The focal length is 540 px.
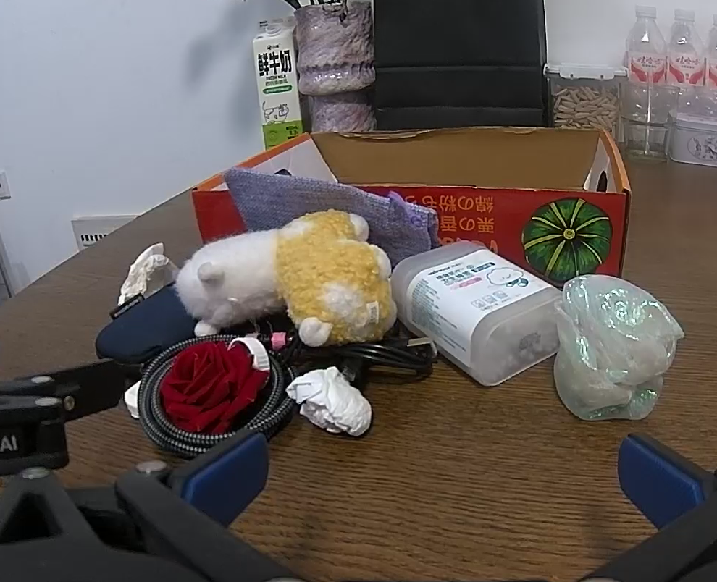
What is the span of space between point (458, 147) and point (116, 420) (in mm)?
423

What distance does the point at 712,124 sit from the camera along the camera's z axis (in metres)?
0.598

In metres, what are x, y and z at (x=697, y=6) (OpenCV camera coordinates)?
(0.500, -0.453, 0.624)

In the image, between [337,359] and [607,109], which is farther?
[607,109]

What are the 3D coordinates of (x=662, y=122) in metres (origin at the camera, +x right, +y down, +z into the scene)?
(0.414, -0.242, 0.639)

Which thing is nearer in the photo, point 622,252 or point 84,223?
point 622,252

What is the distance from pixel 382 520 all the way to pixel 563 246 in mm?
218

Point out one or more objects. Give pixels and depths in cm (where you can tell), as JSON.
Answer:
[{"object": "black cable", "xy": [383, 354]}, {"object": "crinkled clear plastic bag", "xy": [610, 357]}, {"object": "white plastic container", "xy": [479, 310], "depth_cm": 25.8}]

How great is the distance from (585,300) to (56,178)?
4.962 ft

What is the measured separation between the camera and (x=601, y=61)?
2.407 ft

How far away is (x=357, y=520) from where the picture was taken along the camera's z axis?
0.204 meters

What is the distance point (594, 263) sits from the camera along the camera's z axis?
331mm

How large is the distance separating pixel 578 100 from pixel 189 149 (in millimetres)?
809

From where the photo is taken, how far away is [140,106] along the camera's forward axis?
1.122 meters

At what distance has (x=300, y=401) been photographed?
0.798 ft

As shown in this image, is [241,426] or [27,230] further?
[27,230]

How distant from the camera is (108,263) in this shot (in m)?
0.523

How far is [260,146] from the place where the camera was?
104.8cm
